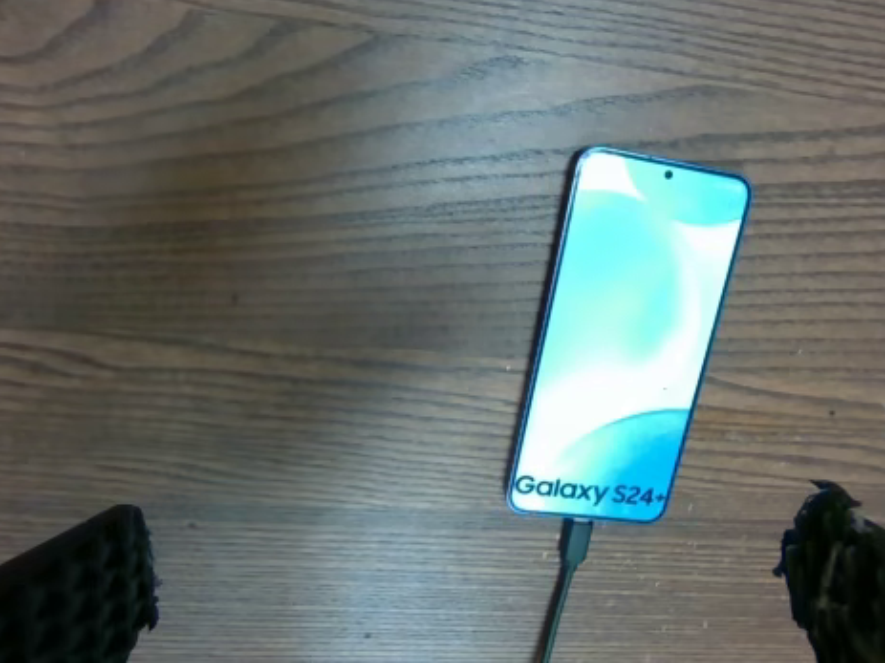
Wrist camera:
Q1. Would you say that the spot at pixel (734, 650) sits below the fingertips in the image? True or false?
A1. True.

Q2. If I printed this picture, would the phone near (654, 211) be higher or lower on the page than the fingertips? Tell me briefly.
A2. In the picture, the phone near (654, 211) appears higher than the fingertips.

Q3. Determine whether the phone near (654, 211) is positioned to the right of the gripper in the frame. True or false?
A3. True

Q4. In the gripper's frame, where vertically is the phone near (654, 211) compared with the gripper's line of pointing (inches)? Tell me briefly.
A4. Go 0.1 inches up.

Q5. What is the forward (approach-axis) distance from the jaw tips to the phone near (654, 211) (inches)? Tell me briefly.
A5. Roughly 6.7 inches ahead of the tips.

